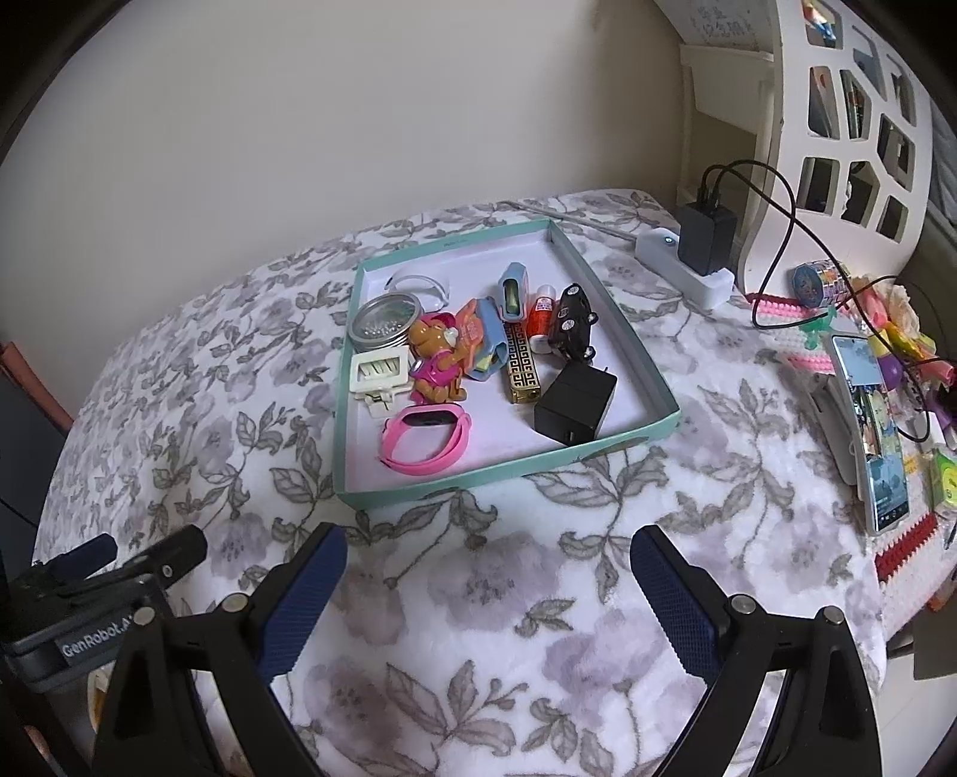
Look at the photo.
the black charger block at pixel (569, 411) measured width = 41 mm
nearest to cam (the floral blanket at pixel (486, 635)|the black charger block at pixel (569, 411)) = the floral blanket
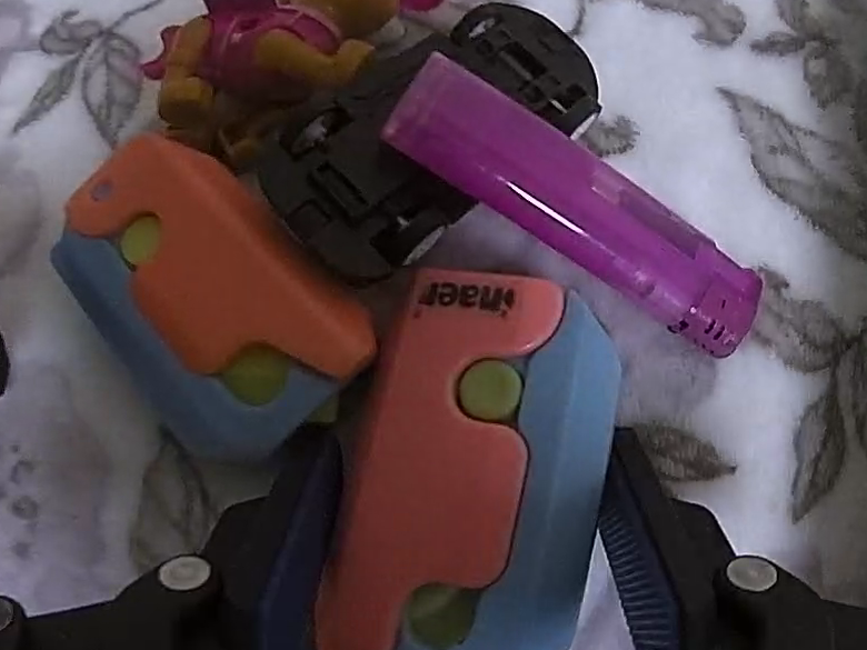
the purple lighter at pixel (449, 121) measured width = 18 mm
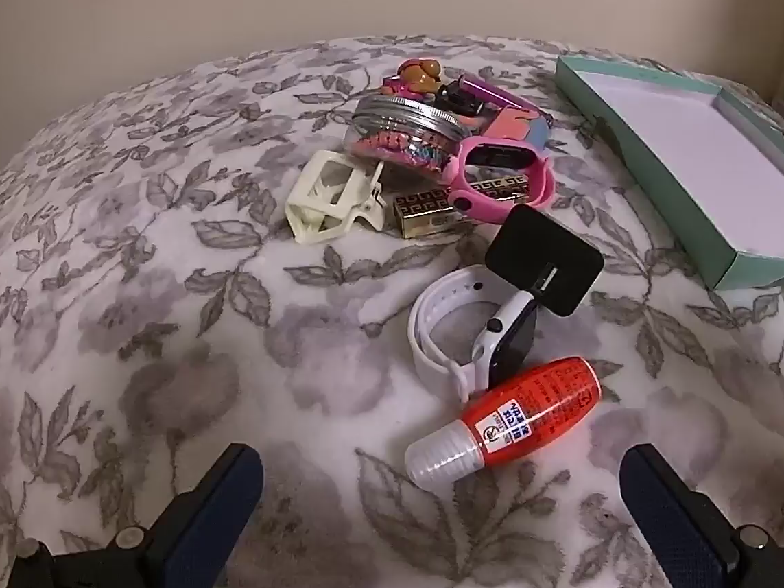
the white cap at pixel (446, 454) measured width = 18 mm
